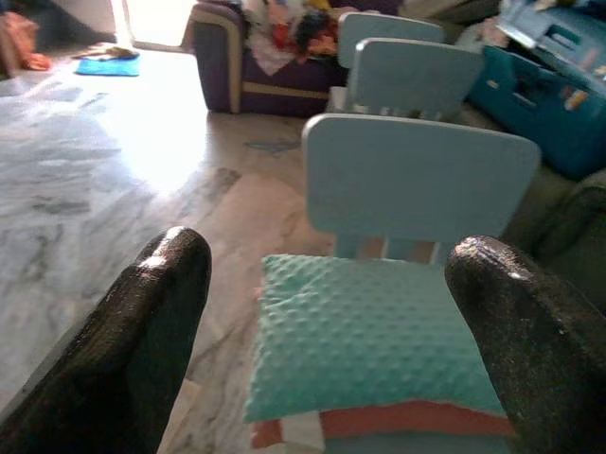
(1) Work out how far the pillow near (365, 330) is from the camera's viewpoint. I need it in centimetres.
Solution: 48.5 cm from the camera.
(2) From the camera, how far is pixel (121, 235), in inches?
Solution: It's roughly 47.7 in from the lens.
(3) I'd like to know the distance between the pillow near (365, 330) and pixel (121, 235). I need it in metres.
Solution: Best guess: 0.988 m.
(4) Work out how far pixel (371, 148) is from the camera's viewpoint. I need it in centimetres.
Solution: About 56.2 cm.
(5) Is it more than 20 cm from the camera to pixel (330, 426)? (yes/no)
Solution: Yes
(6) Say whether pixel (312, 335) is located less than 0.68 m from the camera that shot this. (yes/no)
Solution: Yes
